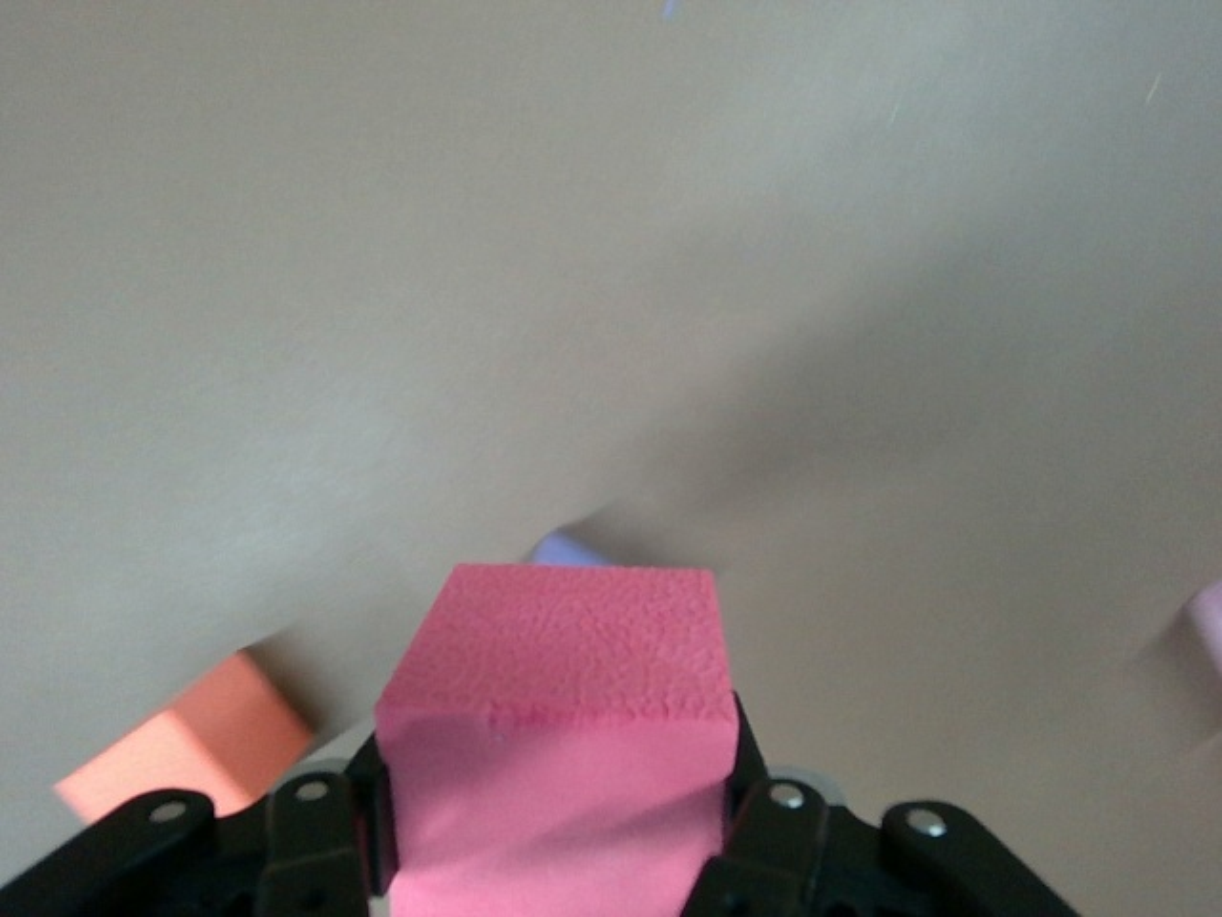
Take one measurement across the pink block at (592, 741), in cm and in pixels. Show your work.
Physical span ~ 6.1 cm
Endpoints: (379, 741), (736, 741)
Apparent span = 736 - 379 = 357 px
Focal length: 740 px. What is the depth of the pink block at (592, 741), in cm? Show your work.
Depth = focal length * physical span / apparent span = 740 * 6.1 / 357 = 12.6 cm
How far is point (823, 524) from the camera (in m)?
0.36
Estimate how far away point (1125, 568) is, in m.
0.37
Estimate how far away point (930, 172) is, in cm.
34.2
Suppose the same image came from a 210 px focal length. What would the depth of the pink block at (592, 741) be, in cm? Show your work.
Depth = focal length * physical span / apparent span = 210 * 6.1 / 357 = 3.6 cm
